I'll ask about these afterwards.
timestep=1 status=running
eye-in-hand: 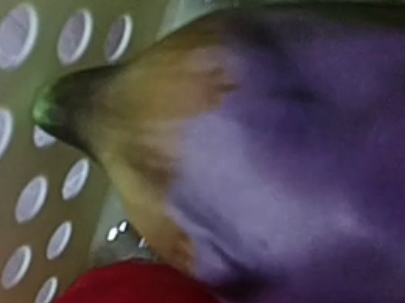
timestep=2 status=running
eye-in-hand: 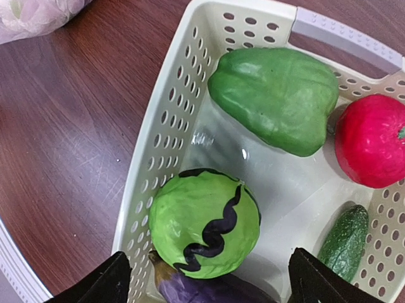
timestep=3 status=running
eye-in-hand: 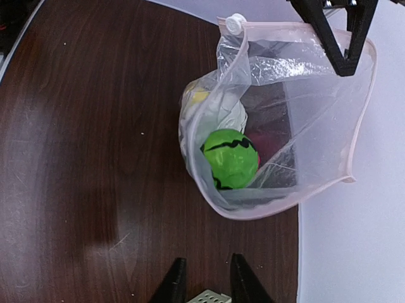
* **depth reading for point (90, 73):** 34.1 centimetres
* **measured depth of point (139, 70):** 39.4 centimetres
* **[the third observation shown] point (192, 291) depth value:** 33.6 centimetres
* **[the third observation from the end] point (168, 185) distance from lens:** 5.4 centimetres
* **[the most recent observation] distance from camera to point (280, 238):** 47.2 centimetres
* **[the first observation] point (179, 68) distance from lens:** 5.5 centimetres
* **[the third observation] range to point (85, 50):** 34.3 centimetres
